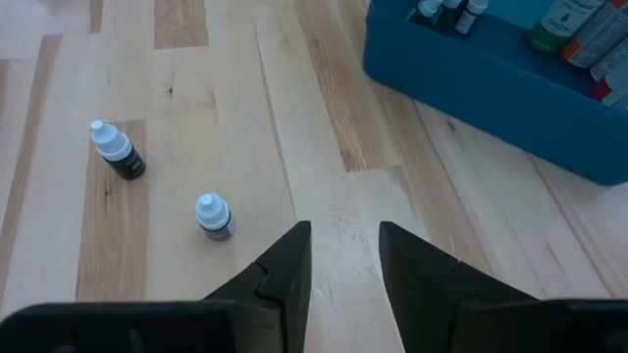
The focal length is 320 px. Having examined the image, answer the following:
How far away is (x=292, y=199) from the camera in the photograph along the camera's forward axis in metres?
0.223

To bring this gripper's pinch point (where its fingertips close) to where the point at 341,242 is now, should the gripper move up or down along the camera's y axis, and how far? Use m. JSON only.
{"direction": "down", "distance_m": 0.024}

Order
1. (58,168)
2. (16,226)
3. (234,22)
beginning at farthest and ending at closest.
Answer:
(234,22), (58,168), (16,226)

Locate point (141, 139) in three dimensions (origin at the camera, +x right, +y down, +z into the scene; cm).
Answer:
(-12.6, -2.8, 23.2)

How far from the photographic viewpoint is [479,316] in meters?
0.052

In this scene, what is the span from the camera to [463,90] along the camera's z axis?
24.6cm

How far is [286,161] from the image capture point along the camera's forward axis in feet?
0.776

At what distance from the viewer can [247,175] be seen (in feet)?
0.747

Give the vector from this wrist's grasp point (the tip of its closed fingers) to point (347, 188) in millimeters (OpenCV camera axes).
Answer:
(14, -11, 122)

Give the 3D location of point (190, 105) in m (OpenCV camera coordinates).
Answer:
(-0.097, -0.058, 0.250)

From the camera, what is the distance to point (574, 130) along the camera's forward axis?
226 mm

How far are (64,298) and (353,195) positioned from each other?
0.186m

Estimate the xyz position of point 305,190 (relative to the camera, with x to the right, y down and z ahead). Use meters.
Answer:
(-0.006, 0.008, 0.227)

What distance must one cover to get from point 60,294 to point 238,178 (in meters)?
0.121

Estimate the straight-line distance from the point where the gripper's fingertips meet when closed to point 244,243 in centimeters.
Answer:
11.3

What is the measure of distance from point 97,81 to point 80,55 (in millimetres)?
34

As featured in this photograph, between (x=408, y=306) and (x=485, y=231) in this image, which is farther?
(x=485, y=231)

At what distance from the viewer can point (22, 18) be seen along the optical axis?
0.898ft

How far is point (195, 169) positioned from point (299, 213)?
0.263 feet

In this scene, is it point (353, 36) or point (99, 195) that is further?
point (353, 36)

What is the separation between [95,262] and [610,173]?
1.193ft

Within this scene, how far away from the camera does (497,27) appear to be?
0.339 metres

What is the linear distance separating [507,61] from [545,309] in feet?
1.144

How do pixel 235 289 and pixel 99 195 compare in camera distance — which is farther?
pixel 99 195

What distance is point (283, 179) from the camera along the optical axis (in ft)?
0.750

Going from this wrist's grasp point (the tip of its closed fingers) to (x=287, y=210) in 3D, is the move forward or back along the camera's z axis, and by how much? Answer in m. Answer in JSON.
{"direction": "forward", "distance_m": 0.109}

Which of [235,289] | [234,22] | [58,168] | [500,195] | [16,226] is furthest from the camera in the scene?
[234,22]
